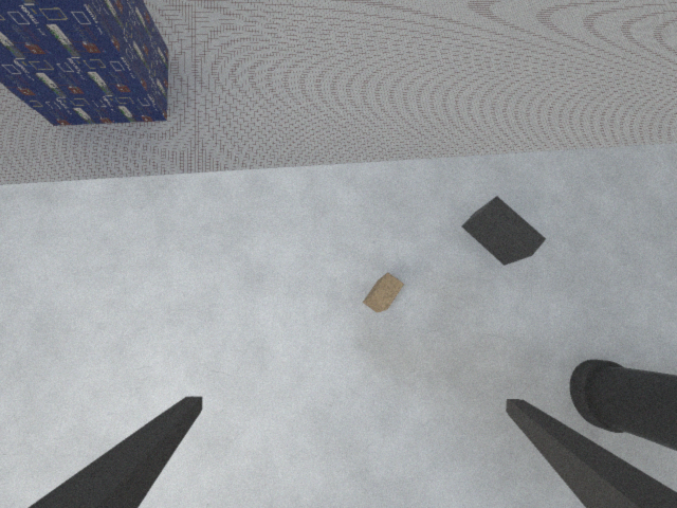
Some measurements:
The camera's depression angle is 75 deg.
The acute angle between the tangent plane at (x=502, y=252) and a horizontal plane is 90 deg.
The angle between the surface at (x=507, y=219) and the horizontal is 0 deg.
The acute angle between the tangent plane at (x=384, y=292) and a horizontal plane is 0 deg.
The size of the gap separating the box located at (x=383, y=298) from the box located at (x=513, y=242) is 153 mm.
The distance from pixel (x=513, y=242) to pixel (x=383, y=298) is 200 mm.
